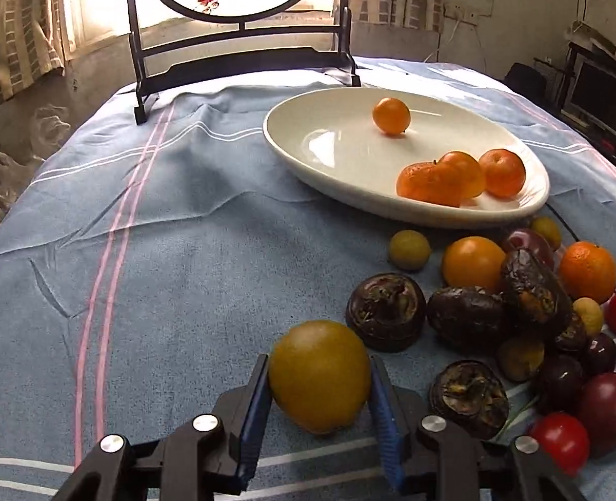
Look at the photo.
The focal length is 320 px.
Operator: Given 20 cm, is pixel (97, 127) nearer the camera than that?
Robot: No.
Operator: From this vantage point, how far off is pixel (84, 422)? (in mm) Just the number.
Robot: 106
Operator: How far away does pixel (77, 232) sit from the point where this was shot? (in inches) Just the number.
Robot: 8
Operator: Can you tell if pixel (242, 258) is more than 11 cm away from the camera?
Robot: Yes.
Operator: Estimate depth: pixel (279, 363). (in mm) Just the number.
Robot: 102
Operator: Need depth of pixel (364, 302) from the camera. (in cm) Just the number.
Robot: 14
